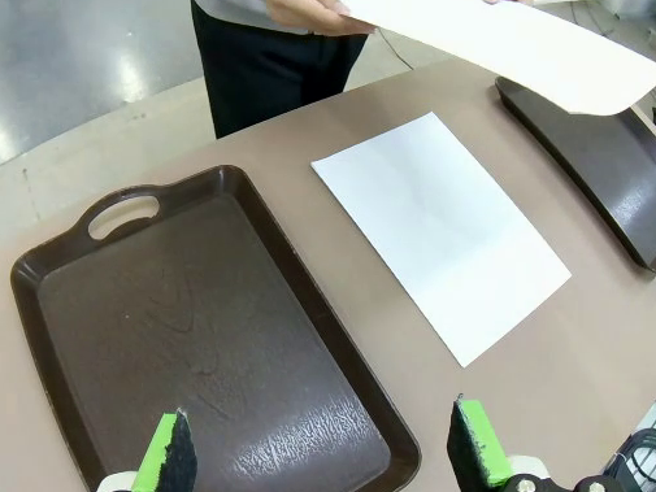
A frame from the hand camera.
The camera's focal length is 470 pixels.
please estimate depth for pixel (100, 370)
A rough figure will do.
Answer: The depth is 410 millimeters.
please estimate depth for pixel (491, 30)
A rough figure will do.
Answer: The depth is 375 millimeters.
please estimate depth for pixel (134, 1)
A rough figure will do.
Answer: The depth is 2089 millimeters.
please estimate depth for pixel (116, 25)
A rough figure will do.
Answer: The depth is 1978 millimeters.
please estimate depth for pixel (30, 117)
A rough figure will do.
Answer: The depth is 1625 millimeters.
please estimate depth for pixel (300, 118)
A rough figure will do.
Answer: The depth is 604 millimeters.
